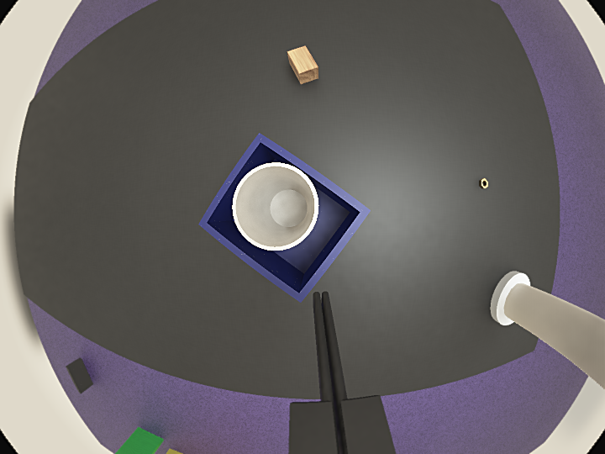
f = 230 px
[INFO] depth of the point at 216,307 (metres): 0.29
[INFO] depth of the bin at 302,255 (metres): 0.27
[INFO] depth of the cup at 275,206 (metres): 0.27
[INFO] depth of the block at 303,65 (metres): 0.23
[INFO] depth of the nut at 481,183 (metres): 0.24
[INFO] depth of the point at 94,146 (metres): 0.29
